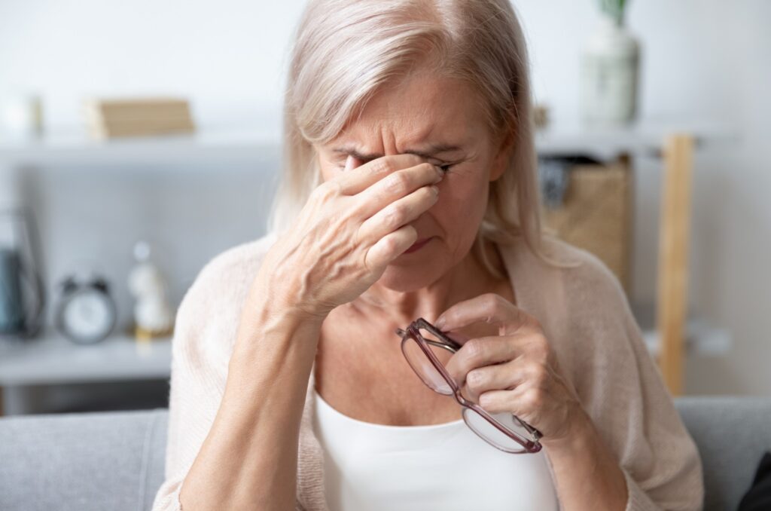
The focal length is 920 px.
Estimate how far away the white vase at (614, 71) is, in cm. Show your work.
Endpoints: (609, 19), (605, 125)
True span ≈ 27.7 cm
Span in the image = √((609 - 605)² + (125 - 19)²) = 106 px
Distance from the camera = focal length × true span / span in the image = 920 × 27.7 / 106 = 240.4 cm
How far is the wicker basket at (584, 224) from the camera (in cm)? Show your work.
Endpoints: (624, 156), (624, 290)
True span ≈ 34.5 cm
Span in the image = 290 - 156 = 134 px
Distance from the camera = focal length × true span / span in the image = 920 × 34.5 / 134 = 236.9 cm
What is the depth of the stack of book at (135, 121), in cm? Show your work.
Endpoints: (88, 119), (192, 116)
True span ≈ 26.9 cm
Span in the image = √((192 - 88)² + (119 - 116)²) = 104 px
Distance from the camera = focal length × true span / span in the image = 920 × 26.9 / 104 = 238.0 cm
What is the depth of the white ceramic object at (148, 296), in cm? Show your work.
Endpoints: (141, 241), (156, 337)
True span ≈ 26.9 cm
Span in the image = √((156 - 141)² + (337 - 241)²) = 97 px
Distance from the camera = focal length × true span / span in the image = 920 × 26.9 / 97 = 255.1 cm
